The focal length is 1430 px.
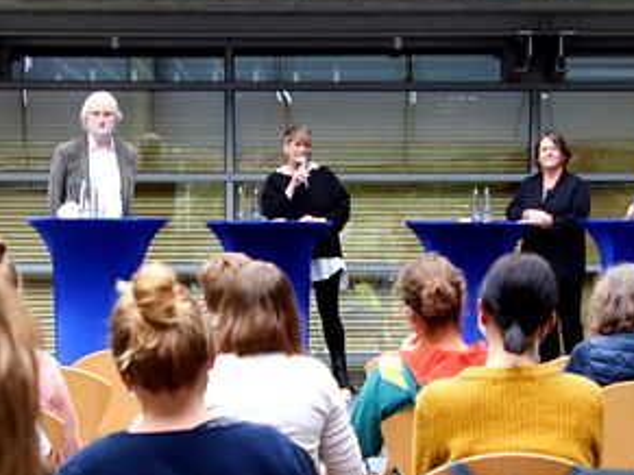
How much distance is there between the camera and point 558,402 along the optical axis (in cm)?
364

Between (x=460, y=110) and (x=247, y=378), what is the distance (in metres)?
8.48

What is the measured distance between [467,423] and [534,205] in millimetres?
5738

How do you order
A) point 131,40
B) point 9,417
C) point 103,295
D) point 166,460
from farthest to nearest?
point 131,40, point 103,295, point 166,460, point 9,417

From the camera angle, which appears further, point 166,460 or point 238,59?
point 238,59

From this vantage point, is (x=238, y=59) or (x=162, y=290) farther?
(x=238, y=59)

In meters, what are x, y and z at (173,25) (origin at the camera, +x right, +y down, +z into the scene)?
(-1.16, -1.72, 11.68)

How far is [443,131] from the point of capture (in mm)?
12132

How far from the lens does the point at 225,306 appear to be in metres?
4.09

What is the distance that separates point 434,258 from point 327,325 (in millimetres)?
4674

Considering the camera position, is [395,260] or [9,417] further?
[395,260]

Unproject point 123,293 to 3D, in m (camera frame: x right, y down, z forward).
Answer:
(-0.39, 0.11, 2.94)

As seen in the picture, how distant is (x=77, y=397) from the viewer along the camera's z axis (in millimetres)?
4967

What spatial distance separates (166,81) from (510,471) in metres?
9.25

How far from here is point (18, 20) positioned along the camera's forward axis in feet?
37.9

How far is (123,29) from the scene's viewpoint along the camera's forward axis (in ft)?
38.4

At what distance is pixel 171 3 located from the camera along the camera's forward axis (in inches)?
432

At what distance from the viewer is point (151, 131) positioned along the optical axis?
12137 mm

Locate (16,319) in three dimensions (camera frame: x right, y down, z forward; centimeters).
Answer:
(-29, 8, 138)

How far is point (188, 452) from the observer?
8.68ft

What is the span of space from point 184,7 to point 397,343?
130 inches

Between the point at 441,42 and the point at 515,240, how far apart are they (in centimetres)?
389

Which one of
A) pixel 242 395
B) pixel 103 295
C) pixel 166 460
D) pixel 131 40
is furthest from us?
pixel 131 40
